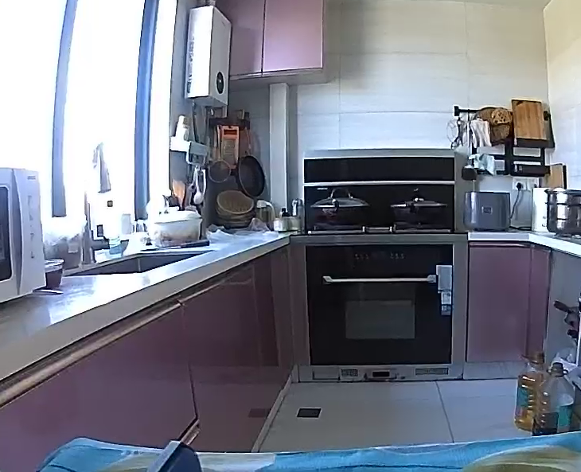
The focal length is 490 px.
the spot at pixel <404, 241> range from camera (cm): 240.7
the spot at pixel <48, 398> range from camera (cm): 62.1
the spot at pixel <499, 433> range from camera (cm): 176.5
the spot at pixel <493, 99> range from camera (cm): 279.4
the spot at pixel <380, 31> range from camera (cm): 290.7
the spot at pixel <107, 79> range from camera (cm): 206.9
